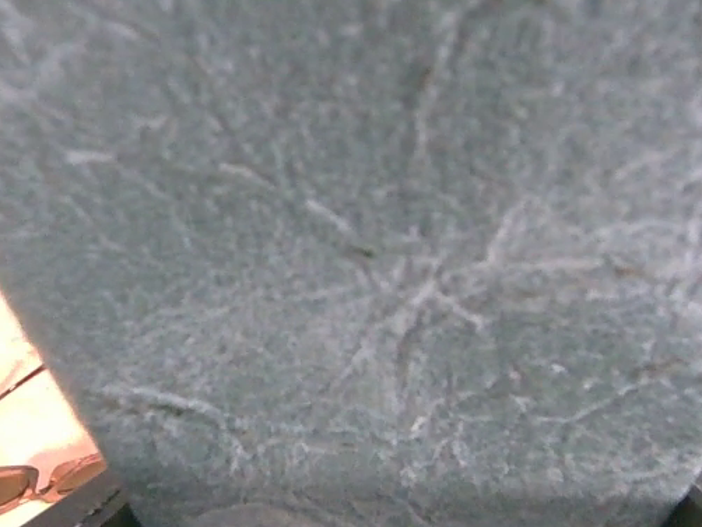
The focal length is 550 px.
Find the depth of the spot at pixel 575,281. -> About 4.5 centimeters.
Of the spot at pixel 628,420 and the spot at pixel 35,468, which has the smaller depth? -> The spot at pixel 628,420, by the look of it.
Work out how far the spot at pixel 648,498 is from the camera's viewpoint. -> Roughly 6.1 centimeters from the viewpoint.
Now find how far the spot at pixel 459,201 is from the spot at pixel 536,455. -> Estimated: 3.2 centimeters.
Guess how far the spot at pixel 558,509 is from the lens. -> Somewhere near 6.4 centimeters.
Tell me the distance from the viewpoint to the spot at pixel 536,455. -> The depth is 5.9 centimeters.
